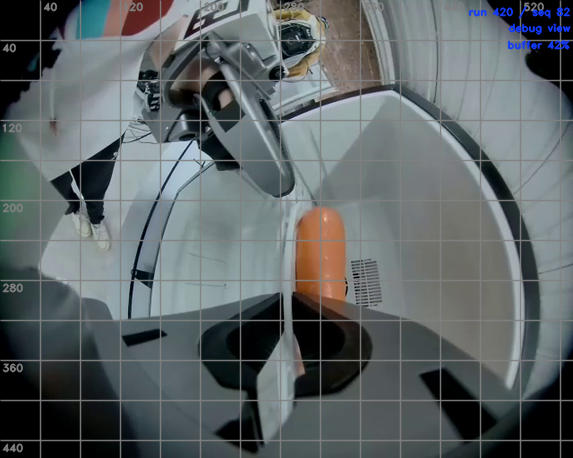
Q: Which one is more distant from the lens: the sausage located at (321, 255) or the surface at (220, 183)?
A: surface at (220, 183)
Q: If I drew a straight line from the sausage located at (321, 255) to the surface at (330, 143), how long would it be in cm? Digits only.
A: 14.7
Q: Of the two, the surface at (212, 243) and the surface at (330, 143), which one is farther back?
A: surface at (212, 243)
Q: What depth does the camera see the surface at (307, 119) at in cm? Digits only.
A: 13.5
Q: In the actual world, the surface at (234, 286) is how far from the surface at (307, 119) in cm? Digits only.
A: 33.4
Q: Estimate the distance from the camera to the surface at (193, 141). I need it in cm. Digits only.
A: 35.8
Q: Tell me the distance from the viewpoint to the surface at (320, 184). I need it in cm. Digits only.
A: 22.8
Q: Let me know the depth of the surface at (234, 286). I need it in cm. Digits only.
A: 28.1
